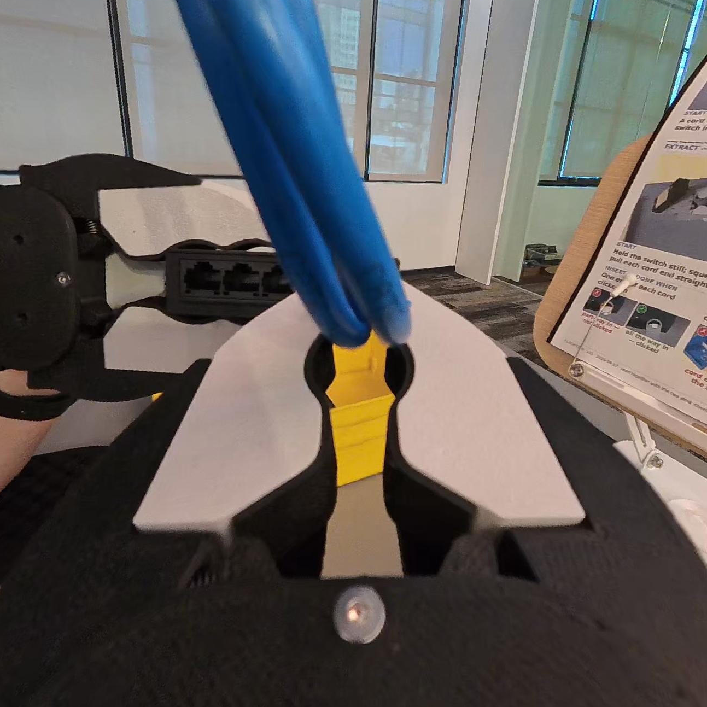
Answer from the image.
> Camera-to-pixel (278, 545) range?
7.6 cm
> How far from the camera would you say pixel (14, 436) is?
31.1 cm
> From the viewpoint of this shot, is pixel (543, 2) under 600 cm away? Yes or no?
yes
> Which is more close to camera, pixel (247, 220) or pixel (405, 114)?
pixel (247, 220)
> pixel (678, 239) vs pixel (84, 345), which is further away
pixel (678, 239)
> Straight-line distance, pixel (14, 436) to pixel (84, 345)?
18.7 cm
